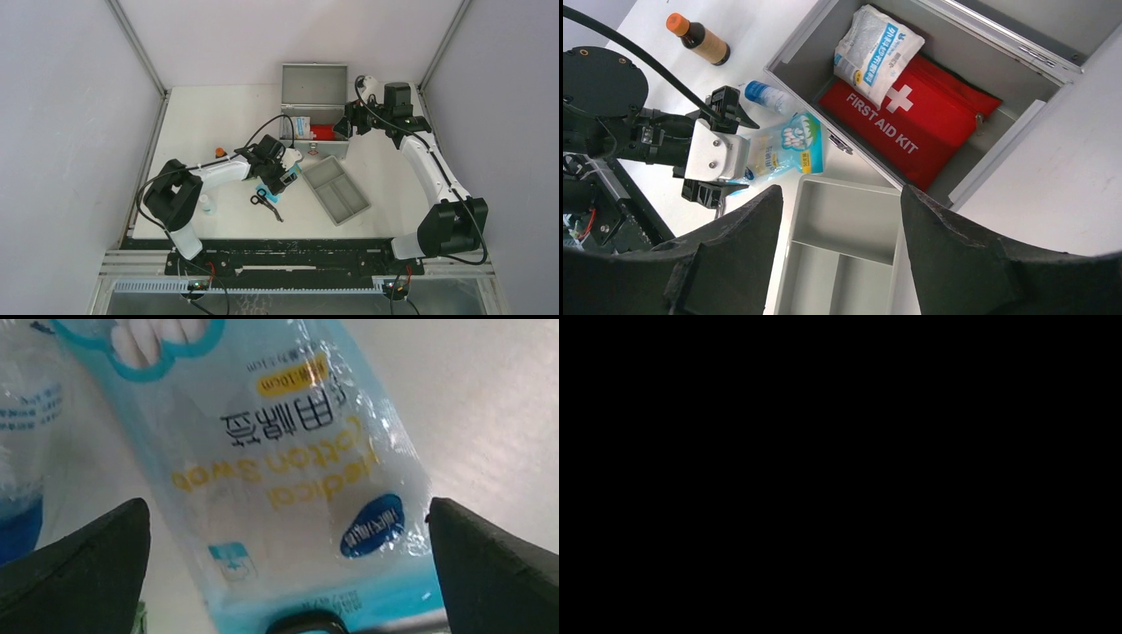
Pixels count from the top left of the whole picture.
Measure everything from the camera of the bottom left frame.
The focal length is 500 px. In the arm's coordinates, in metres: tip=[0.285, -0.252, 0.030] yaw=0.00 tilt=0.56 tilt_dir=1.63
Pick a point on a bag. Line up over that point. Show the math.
Bag: pixel (266, 424)
Where the gripper would land: (289, 506)
Gap right in the picture ≈ -0.006 m
Gap up in the picture ≈ 0.027 m
Picture right, in the arm's axes = (cos(yaw), sin(yaw)) = (cos(0.00), sin(0.00)) = (1.000, 0.000)
Picture up, in the arm's axes = (-sin(yaw), cos(yaw)) = (0.000, 1.000)
Move = gap right × picture right + gap up × picture up = -0.006 × (1.000, 0.000) + 0.027 × (0.000, 1.000) = (-0.006, 0.027) m
New position = tip + move = (0.285, -0.252) + (-0.006, 0.027) = (0.279, -0.225) m
Length of the move = √((-0.006)² + 0.027²) = 0.028 m
Lined up to begin with (within 0.02 m)? 0.028 ≥ 0.02, so no
